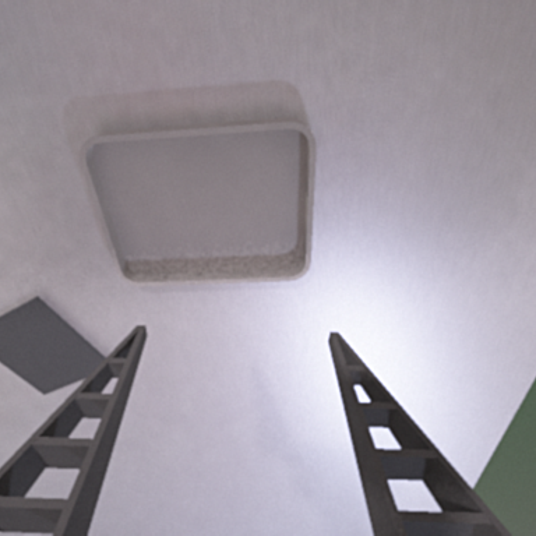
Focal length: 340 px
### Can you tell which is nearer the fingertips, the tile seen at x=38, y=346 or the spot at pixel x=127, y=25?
The spot at pixel x=127, y=25.

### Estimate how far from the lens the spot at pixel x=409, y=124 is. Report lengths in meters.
Roughly 0.204 m.

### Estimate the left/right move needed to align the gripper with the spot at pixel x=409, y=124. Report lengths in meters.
Right by 0.101 m.

